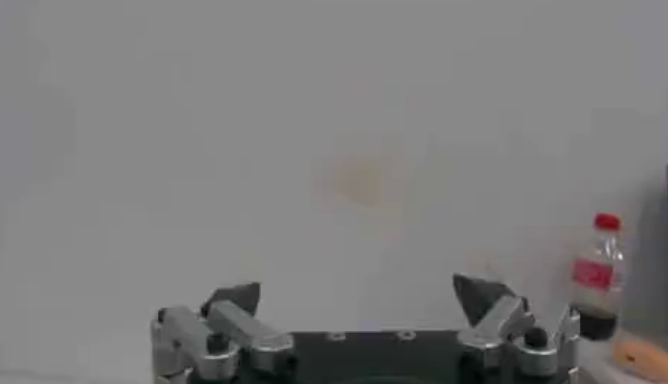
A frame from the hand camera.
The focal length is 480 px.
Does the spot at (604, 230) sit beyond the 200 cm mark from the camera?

no

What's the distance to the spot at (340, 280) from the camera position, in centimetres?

66.4 cm

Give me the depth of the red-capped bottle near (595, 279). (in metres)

0.615 m

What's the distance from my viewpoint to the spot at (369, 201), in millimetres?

651 mm

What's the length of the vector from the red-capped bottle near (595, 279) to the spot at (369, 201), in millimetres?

308 mm

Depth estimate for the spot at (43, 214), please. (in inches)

24.9 in

